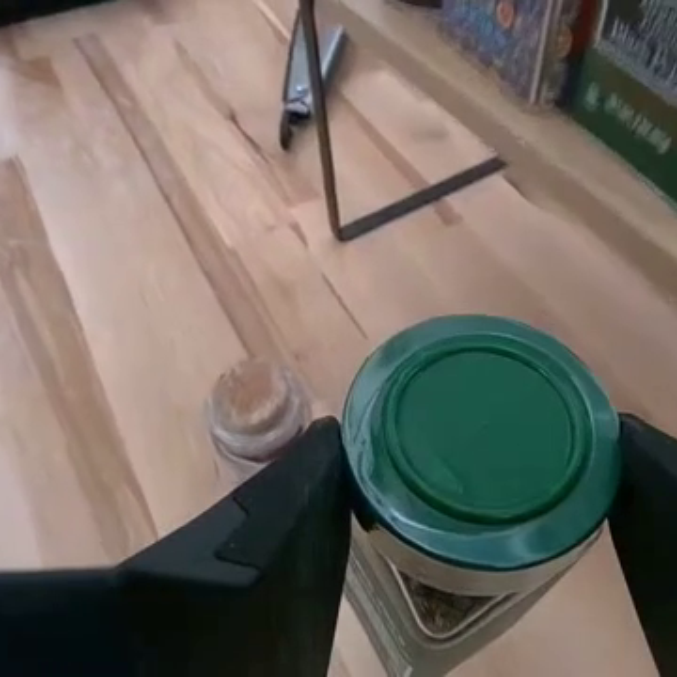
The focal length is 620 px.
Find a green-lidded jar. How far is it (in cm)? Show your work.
Location: (480, 414)
Edges: (355, 498), (613, 491)
Size in pixels = √((613 - 355)² + (498 - 491)²) = 258 px
Real size ≈ 3.9 cm
Distance from the camera = focal length × real size / size in pixels = 620 × 3.9 / 258 = 9.4 cm
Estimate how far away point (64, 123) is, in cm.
43.4
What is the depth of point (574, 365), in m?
0.10
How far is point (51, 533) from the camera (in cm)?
25.8
